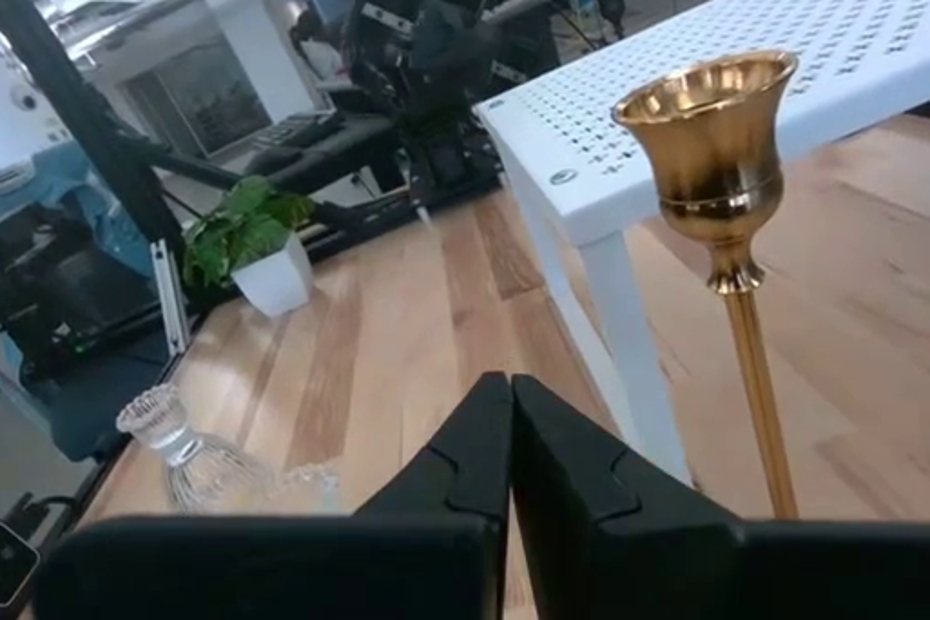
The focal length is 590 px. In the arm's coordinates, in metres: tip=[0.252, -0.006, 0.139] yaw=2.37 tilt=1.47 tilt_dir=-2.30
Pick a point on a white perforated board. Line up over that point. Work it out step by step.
White perforated board: pixel (898, 31)
Spot straight below the gripper: below the image
Offset right in the image ≈ 0.151 m
Offset up in the image ≈ 0.130 m
Image right, in the arm's axes = (cos(yaw), sin(yaw)) = (cos(2.37), sin(2.37)) = (-0.717, 0.697)
Image up, in the arm's axes = (-sin(yaw), cos(yaw)) = (-0.697, -0.717)
Move = offset right × image right + offset up × image up = 0.151 × (-0.717, 0.697) + 0.130 × (-0.697, -0.717) = (-0.199, 0.012) m
Target = tip + move = (0.252, -0.006) + (-0.199, 0.012) = (0.053, 0.006) m
Length of the move = √((-0.199)² + 0.012²) = 0.199 m
Already lined up (within 0.02 m)? 0.199 ≥ 0.02, so no
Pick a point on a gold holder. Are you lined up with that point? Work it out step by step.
Gold holder: pixel (697, 118)
Spot straight below the gripper: below the image
Offset right in the image ≈ 0.050 m
Offset up in the image ≈ 0.023 m
Image right, in the arm's axes = (cos(yaw), sin(yaw)) = (cos(2.37), sin(2.37)) = (-0.717, 0.697)
Image up, in the arm's axes = (-sin(yaw), cos(yaw)) = (-0.697, -0.717)
Move = offset right × image right + offset up × image up = 0.050 × (-0.717, 0.697) + 0.023 × (-0.697, -0.717) = (-0.052, 0.018) m
Target = tip + move = (0.252, -0.006) + (-0.052, 0.018) = (0.200, 0.012) m
Length of the move = √((-0.052)² + 0.018²) = 0.055 m
Lined up (within 0.02 m)? 0.055 ≥ 0.02, so no
